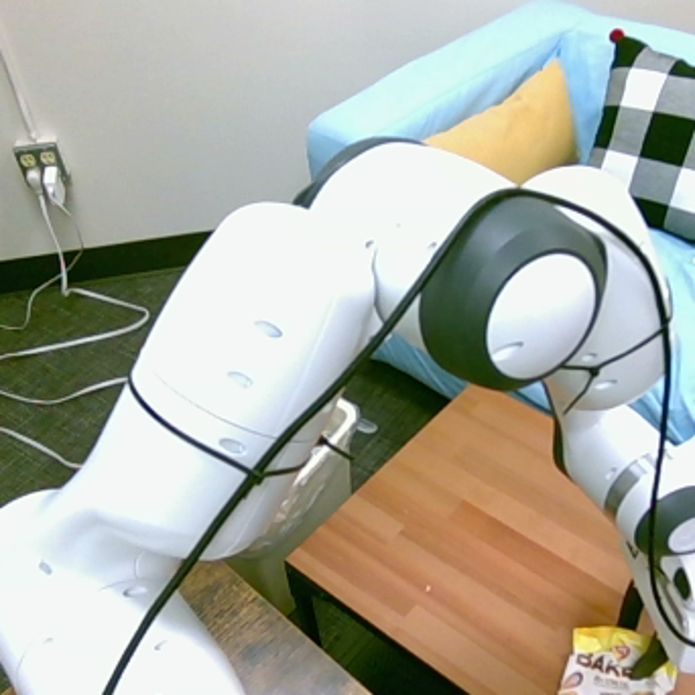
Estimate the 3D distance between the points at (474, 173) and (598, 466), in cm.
40.0
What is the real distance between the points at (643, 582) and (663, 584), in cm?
4.2
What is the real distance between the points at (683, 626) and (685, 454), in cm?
19.4
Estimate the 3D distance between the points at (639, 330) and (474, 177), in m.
0.16
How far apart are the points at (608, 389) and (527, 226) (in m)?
0.20
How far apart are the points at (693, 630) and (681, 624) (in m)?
0.03
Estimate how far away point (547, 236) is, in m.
0.39
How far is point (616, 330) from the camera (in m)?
0.51
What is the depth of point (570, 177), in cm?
50.0
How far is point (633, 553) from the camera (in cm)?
93.7
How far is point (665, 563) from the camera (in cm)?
81.8
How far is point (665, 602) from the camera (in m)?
0.85
